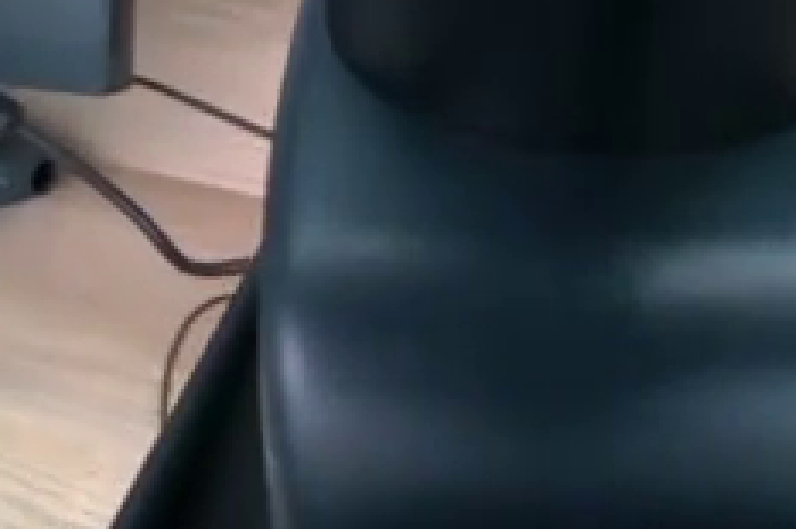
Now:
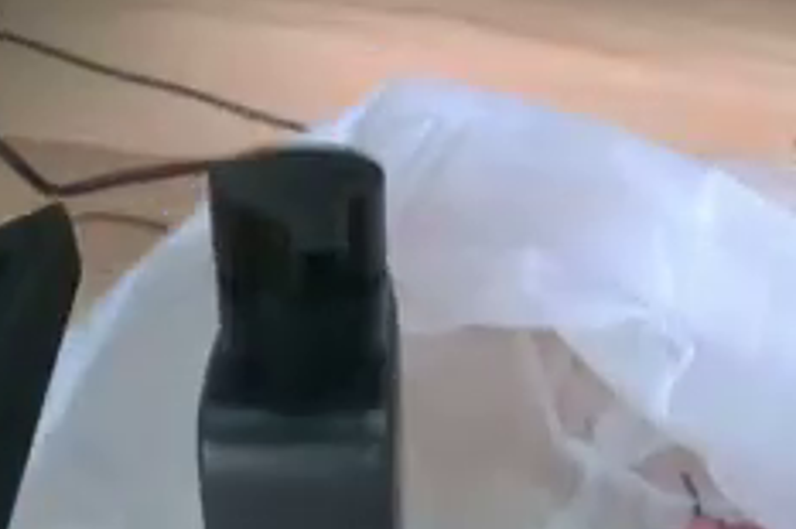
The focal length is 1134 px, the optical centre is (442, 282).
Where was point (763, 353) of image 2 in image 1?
out of view
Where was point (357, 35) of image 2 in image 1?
hidden
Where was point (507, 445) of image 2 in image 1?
out of view
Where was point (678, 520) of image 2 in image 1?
out of view
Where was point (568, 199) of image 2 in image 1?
out of view
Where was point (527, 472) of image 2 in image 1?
out of view
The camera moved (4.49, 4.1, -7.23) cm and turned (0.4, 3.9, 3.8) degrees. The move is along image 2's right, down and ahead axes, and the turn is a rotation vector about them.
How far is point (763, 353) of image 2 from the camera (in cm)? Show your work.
In image 1: out of view, so can't triangulate
Depth by eye ≈ 33.2 cm
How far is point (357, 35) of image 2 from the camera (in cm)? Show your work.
In image 1: hidden, so can't triangulate
Depth by eye ≈ 50.8 cm
